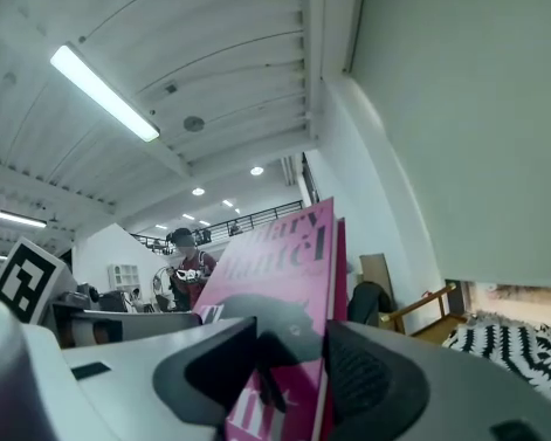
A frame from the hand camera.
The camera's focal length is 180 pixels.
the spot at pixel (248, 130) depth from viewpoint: 222 centimetres
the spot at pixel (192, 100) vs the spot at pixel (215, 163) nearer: the spot at pixel (192, 100)
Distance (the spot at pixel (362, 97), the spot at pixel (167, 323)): 170 centimetres
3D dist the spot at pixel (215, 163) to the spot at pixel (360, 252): 226 centimetres
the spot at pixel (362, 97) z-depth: 118 centimetres
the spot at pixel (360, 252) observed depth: 174 centimetres
